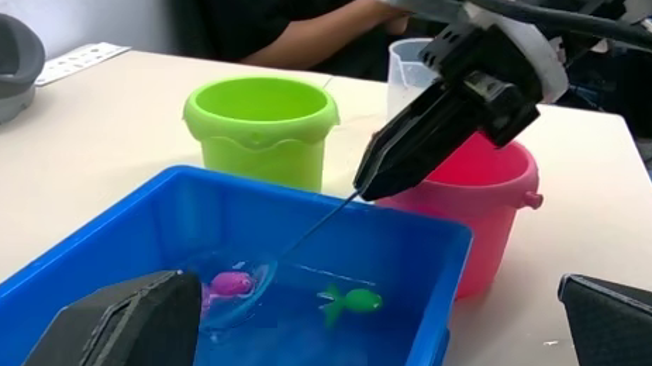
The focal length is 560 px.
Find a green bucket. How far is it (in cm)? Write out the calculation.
Location: (259, 127)
Opposite edges: (185, 110), (324, 140)
Size in the image = √((324 - 185)² + (140 - 110)²) = 142 px
Real size ≈ 10.7 cm
Distance = focal length · real size / size in the image = 560 · 10.7 / 142 = 42.2 cm
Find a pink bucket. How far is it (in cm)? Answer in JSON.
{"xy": [478, 189], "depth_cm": 31.6}
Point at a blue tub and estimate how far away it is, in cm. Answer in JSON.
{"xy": [190, 211], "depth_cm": 35.9}
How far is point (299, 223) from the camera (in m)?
0.336
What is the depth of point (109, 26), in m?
0.930
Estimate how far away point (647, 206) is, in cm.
53.5
